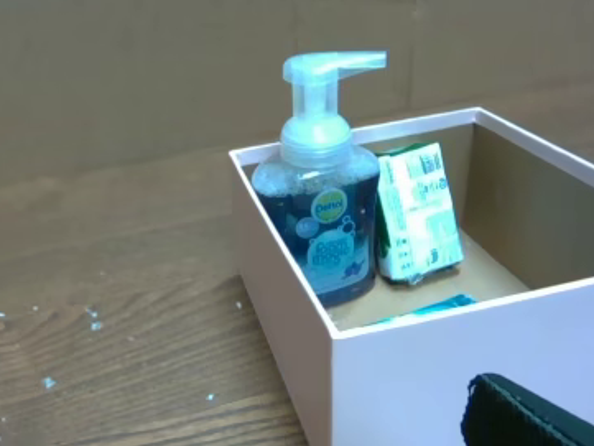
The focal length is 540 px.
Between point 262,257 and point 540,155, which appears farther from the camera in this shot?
point 540,155

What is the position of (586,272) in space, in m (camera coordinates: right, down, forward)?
(0.165, 0.028, 0.341)

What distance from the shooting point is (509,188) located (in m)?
0.39

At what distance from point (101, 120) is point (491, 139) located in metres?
0.39

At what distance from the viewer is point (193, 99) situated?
0.59m

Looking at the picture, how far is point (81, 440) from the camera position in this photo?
28.3 centimetres

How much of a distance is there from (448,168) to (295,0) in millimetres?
277

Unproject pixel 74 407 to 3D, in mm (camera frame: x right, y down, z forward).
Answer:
(-131, 109, 302)

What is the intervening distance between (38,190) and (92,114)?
0.335 feet

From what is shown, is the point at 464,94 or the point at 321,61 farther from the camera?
the point at 464,94

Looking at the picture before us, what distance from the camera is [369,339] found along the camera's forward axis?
0.21m

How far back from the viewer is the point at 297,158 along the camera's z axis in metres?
0.32

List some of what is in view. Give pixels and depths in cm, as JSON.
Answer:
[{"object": "packet", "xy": [415, 214], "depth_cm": 38.0}, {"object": "cardboard wall", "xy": [9, 20], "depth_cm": 48.2}, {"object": "container", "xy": [502, 351], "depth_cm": 23.9}, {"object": "bottle", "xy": [328, 219], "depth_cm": 33.4}]

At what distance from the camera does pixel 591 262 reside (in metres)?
0.34

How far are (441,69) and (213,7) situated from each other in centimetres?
29.7

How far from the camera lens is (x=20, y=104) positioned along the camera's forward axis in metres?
0.53

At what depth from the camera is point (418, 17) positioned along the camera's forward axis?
2.086ft

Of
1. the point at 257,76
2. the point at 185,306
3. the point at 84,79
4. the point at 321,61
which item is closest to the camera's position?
the point at 321,61
